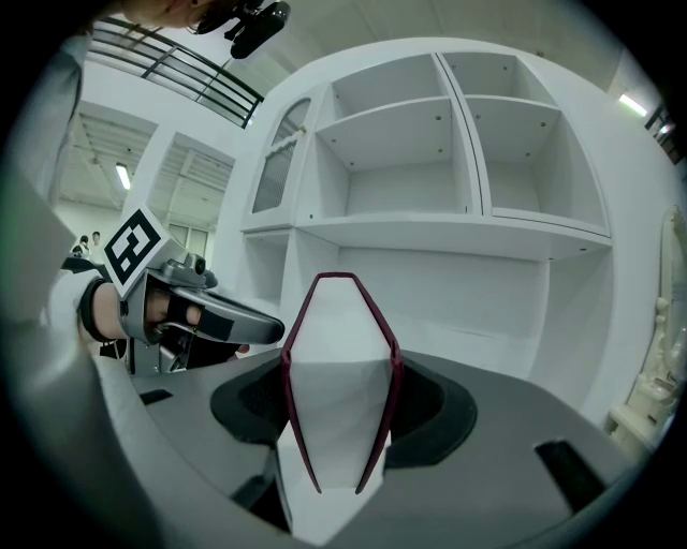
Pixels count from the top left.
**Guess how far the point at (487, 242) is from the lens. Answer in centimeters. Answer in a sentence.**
In camera coordinates, the point at (487, 242) has a depth of 27.3 centimeters.

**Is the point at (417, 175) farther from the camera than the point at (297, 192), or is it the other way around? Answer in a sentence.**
Ranking the point at (417, 175) and the point at (297, 192) by depth, the farther comes out as the point at (417, 175).

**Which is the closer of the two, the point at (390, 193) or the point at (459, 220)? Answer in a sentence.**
The point at (390, 193) and the point at (459, 220) differ in depth, and the closer of them is the point at (459, 220).

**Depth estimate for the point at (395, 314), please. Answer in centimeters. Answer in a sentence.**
The camera sees the point at (395, 314) at a depth of 48.8 centimeters.

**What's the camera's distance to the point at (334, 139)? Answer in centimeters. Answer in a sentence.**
As far as I can tell, the point at (334, 139) is 43.2 centimeters from the camera.

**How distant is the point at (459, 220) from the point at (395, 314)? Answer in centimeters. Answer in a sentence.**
A string stretched from the point at (395, 314) to the point at (459, 220) would measure 34.7 centimeters.

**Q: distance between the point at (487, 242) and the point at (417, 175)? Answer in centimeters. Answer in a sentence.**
The vector from the point at (487, 242) to the point at (417, 175) has a length of 34.2 centimeters.

